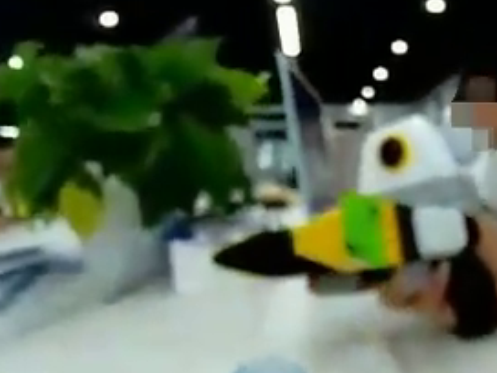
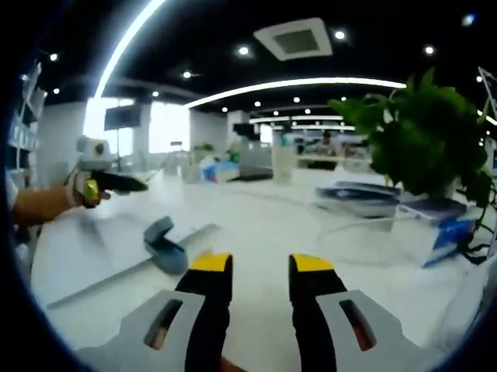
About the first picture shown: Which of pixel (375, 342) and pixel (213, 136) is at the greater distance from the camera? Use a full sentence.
Looking at pixel (375, 342) and pixel (213, 136), the one further back is pixel (213, 136).

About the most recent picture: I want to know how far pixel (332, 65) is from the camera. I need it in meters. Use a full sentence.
From where the picture was taken, pixel (332, 65) is about 2.608 m away.

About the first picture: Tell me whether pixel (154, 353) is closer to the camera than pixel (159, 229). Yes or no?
Yes.

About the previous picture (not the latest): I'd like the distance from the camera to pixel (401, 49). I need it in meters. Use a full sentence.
The camera sees pixel (401, 49) at a depth of 4.962 m.

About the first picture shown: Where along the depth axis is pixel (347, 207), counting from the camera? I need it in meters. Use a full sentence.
Pixel (347, 207) has a depth from the camera of 0.147 m.

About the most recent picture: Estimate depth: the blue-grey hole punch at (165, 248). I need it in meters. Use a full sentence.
Along the camera's viewing axis, the blue-grey hole punch at (165, 248) is 0.140 m out.

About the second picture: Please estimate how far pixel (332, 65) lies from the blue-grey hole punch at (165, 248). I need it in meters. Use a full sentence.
The distance from pixel (332, 65) to the blue-grey hole punch at (165, 248) is 3.911 m.

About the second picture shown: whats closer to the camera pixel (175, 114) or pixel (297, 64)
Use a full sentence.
Pixel (175, 114) and pixel (297, 64) differ in depth, and the closer of them is pixel (297, 64).

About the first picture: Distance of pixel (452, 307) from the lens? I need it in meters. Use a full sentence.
The z-distance from the camera to pixel (452, 307) is 0.207 m.

